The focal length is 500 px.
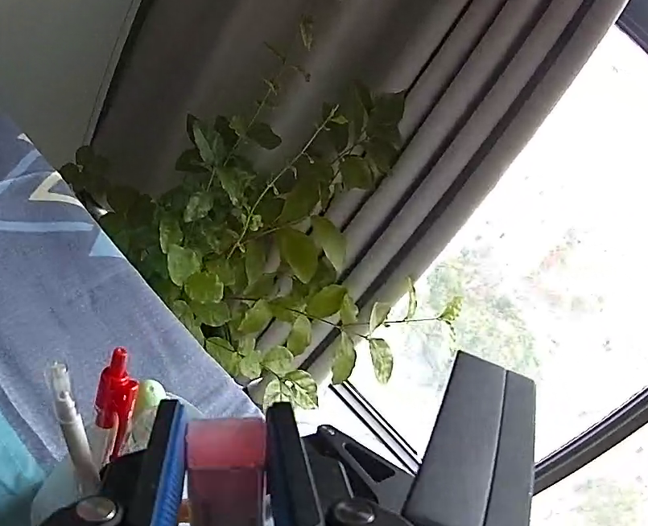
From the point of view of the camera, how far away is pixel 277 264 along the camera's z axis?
0.765 m

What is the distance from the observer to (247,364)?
22.97 inches

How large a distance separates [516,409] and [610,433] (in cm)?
94.6

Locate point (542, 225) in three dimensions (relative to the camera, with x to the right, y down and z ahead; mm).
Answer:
(390, -69, 817)

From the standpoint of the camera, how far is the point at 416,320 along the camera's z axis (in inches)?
29.27

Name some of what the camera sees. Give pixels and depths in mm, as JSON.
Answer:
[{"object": "pink-and-green eraser", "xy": [225, 495], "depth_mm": 103}]

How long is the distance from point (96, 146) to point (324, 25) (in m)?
0.593

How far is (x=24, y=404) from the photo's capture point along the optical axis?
0.775 feet

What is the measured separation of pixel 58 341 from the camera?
279 millimetres

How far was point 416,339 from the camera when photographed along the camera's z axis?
1072 millimetres

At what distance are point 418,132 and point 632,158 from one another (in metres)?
0.382

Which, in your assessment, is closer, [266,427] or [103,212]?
[266,427]

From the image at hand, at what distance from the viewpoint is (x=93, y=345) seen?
0.293m

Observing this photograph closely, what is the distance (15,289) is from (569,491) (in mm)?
1192

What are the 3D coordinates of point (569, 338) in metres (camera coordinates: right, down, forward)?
(0.480, 0.134, 0.864)

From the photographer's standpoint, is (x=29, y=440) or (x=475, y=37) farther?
(x=475, y=37)

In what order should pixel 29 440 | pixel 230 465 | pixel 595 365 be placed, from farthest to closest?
1. pixel 595 365
2. pixel 29 440
3. pixel 230 465

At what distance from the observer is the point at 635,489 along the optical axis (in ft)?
2.976
